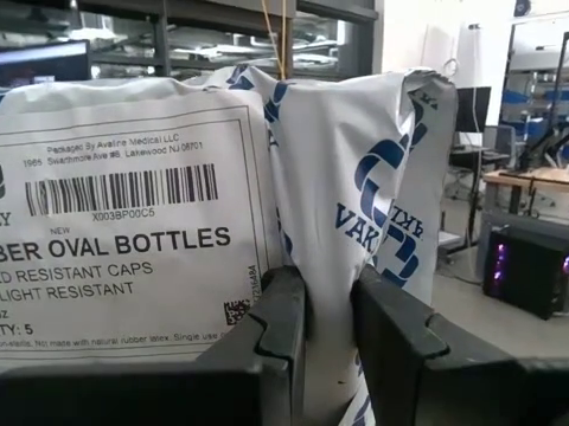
Depth to the surface at x=78, y=308, please. (in centimeters) Answer: 11.3 cm.
As seen in the photo, which lies farther from the camera: the surface at x=202, y=188 or the surface at x=480, y=251? Answer: The surface at x=480, y=251.
camera to the surface at x=147, y=116 distance pls
(in centimeters) Answer: 10.5 cm.
Find how much deeper the surface at x=339, y=65 is than the surface at x=420, y=279 in this image. (in centimeters) Answer: 494.8 cm.
Please report the distance between the lens and the surface at x=224, y=291. (in centimeters) Answer: 10.8 cm.
Between the surface at x=202, y=188 and the surface at x=147, y=116, how far is it, in centimeters? Answer: 2.4 cm.
Let me check the distance from the surface at x=420, y=279 to the surface at x=480, y=251. (in centimeters) Answer: 316.9 cm.
